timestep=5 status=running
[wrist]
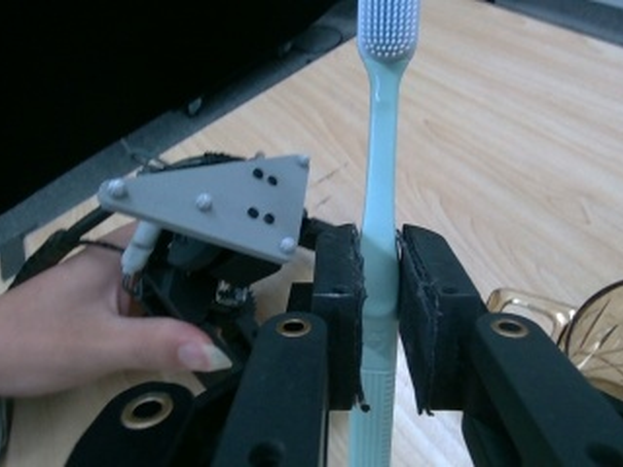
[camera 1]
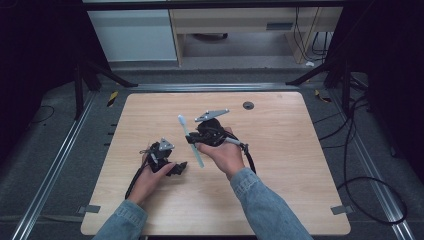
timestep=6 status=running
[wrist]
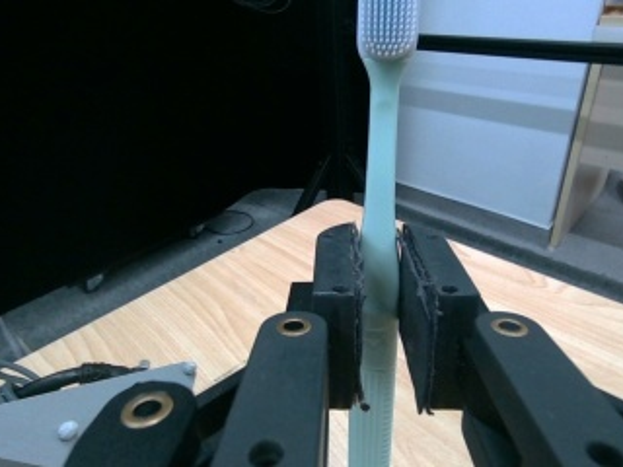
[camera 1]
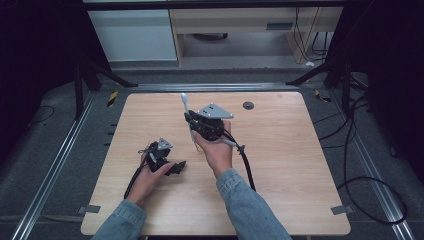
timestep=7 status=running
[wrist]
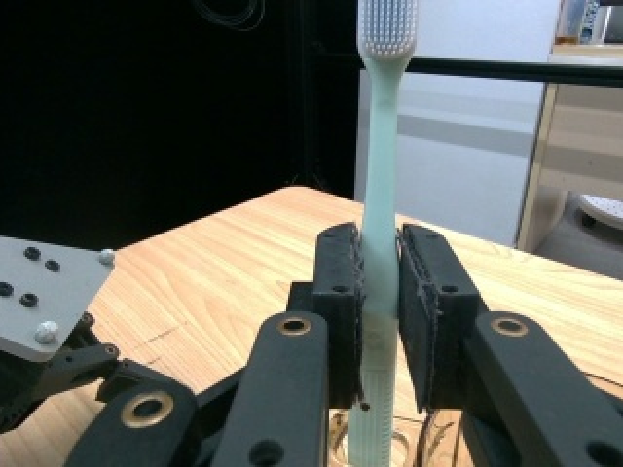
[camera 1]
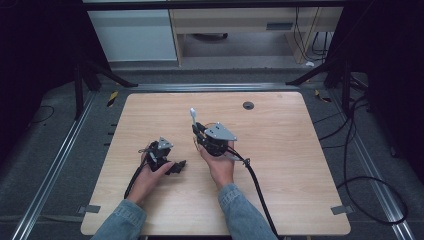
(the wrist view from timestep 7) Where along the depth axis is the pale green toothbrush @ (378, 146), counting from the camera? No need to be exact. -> 10 cm
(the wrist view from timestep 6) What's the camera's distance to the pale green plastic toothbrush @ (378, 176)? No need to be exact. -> 10 cm
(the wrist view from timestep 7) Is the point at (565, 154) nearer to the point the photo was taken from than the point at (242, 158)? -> Yes
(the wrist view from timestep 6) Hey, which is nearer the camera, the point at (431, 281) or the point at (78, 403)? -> The point at (431, 281)
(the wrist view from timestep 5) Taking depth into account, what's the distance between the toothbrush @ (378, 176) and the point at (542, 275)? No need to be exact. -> 20 cm
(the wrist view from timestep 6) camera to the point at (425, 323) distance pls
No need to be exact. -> 8 cm
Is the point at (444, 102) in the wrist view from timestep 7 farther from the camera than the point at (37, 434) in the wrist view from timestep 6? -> Yes
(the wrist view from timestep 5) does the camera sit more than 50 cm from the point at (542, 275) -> No
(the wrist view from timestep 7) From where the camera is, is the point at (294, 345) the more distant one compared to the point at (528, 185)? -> No
